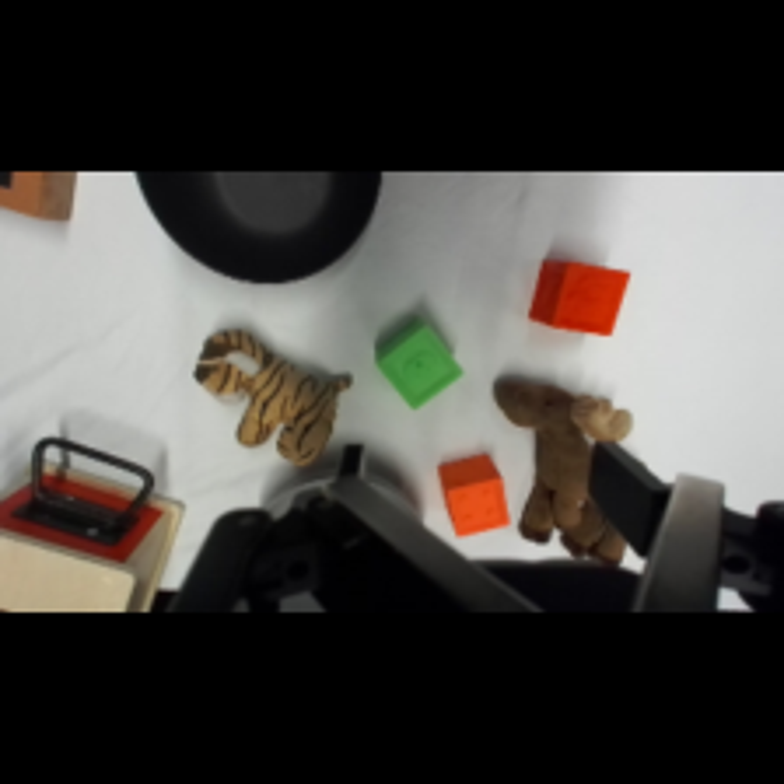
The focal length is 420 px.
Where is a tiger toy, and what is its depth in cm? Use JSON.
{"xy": [271, 393], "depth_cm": 35.4}
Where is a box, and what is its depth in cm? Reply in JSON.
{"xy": [89, 491], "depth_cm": 41.3}
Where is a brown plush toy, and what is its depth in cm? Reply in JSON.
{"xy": [561, 460], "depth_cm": 40.6}
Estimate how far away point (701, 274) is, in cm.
40.3
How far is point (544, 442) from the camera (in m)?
0.415
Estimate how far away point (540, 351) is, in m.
0.415
